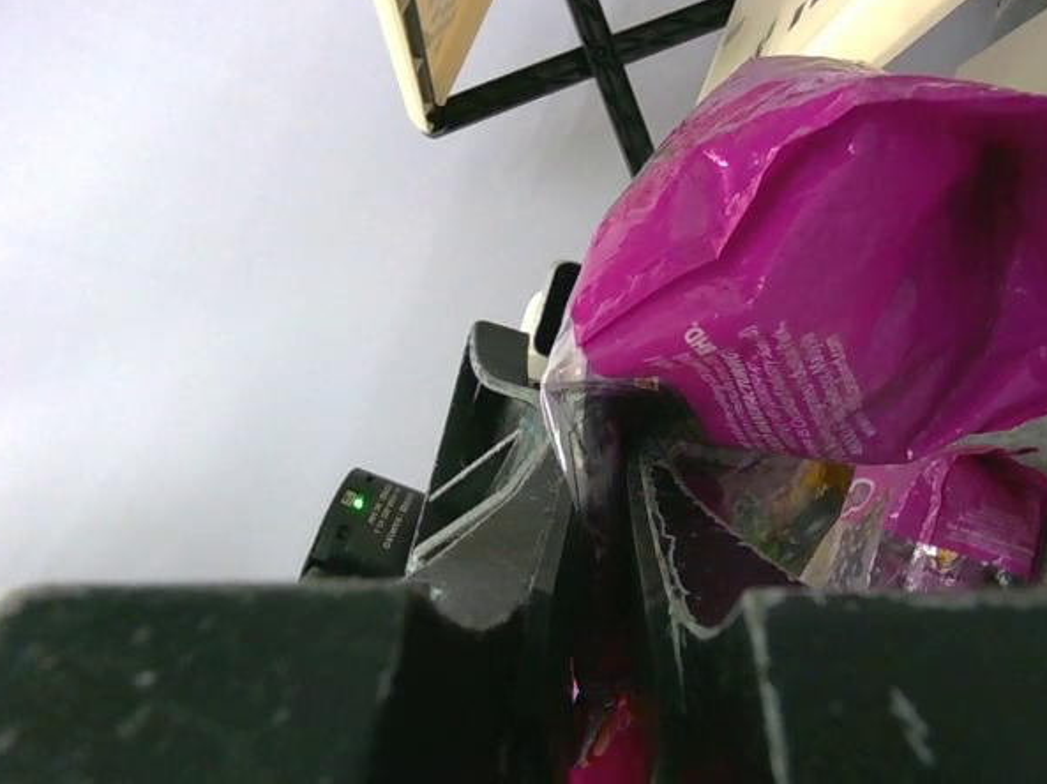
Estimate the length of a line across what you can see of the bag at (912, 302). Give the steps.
Actual size ≈ 5.3 cm
Edge pixels: (887, 463), (948, 79)
Size in the image = √((948 - 887)² + (463 - 79)²) = 389 px
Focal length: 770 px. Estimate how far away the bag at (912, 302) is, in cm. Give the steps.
Distance from the camera = focal length · actual size / size in the image = 770 · 5.3 / 389 = 10.5 cm
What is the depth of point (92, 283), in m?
0.682
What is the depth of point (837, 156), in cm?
9.8
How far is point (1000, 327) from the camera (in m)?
0.109
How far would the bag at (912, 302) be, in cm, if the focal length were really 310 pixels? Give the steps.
Distance from the camera = focal length · actual size / size in the image = 310 · 5.3 / 389 = 4.2 cm
